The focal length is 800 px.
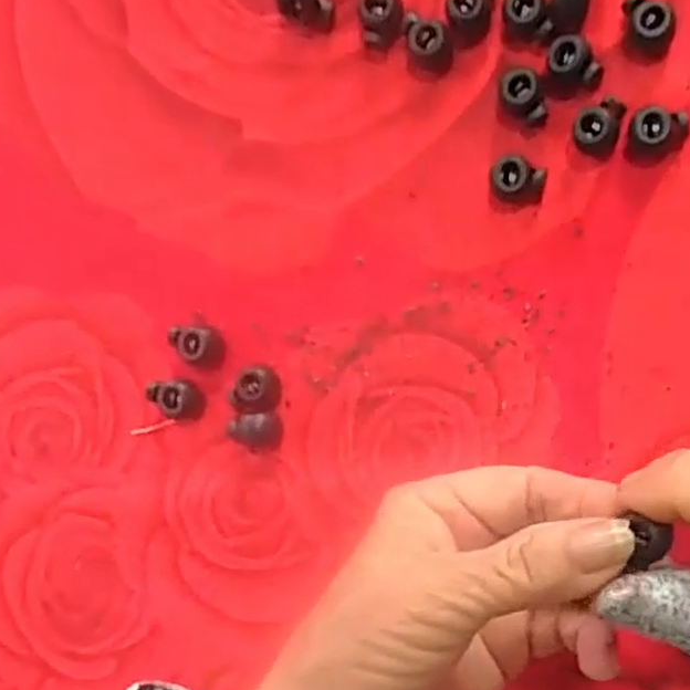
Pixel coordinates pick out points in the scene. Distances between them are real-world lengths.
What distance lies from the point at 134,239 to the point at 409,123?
0.372 feet

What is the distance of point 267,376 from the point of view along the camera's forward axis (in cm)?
31.1

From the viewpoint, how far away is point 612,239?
0.273 meters

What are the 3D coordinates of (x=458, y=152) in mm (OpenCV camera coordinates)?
(43, -68, 298)

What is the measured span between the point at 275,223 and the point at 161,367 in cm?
7.1

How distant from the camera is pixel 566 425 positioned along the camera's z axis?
277mm

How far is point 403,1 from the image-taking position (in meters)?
0.302

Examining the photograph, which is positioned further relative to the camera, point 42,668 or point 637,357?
point 42,668

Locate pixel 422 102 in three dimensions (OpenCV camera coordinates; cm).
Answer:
(3.1, -8.5, 30.3)

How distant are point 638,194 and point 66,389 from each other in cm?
22.9

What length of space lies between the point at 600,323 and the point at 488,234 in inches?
2.05

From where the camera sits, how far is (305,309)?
0.313 meters

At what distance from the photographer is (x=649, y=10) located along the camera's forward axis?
0.858ft

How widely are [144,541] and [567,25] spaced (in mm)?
245

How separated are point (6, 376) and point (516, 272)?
0.207 m

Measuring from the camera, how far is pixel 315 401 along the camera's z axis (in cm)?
31.2

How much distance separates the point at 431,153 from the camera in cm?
30.1

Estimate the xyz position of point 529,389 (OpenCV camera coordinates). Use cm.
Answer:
(6.7, 1.6, 28.4)

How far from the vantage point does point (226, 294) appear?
323 millimetres
